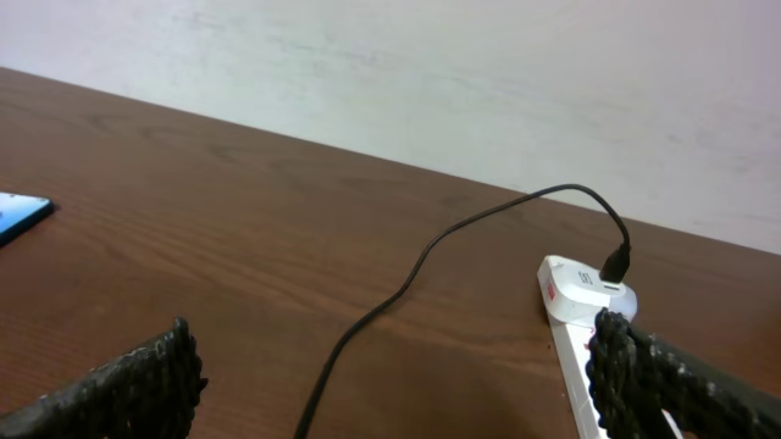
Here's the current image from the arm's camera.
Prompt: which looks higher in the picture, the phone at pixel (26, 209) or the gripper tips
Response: In the picture, the phone at pixel (26, 209) appears higher than the gripper tips.

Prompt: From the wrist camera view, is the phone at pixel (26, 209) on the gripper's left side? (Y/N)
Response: Y

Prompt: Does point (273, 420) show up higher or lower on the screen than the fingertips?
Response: Point (273, 420) is lower in the photo.

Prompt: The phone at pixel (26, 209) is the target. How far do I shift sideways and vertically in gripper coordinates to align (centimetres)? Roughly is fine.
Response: You'd move 34 centimetres to the left and 7 centimetres down.

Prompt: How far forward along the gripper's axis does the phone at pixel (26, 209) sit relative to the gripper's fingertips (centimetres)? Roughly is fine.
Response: Estimated 26 centimetres.

